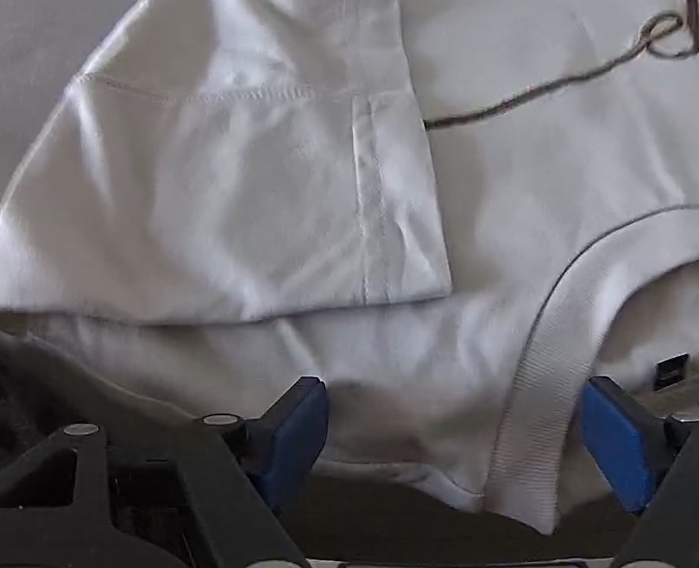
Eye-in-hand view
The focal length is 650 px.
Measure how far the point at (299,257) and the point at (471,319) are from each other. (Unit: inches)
2.0in
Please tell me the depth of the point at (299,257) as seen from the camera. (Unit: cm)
18.5cm
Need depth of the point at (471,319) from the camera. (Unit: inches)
7.0in
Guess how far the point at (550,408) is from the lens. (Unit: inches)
6.5in
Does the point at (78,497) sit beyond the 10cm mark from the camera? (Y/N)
N
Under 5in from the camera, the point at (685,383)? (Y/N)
N
